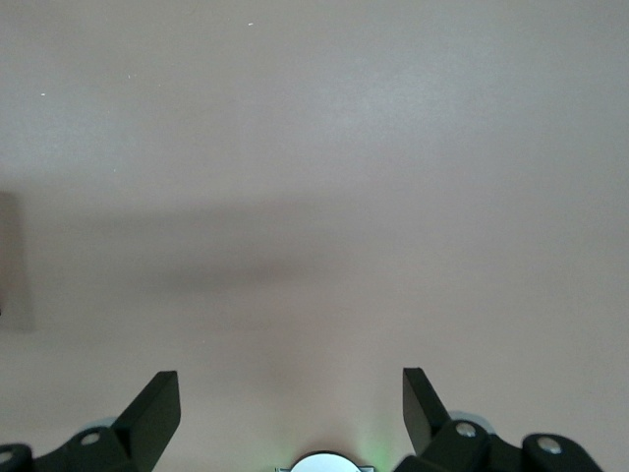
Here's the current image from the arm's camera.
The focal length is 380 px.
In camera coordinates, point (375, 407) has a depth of 684 millimeters.
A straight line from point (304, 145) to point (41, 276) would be 503 millimeters long.
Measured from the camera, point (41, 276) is 647 millimeters away.
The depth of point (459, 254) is 611 millimeters.
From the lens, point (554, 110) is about 555 millimeters away.
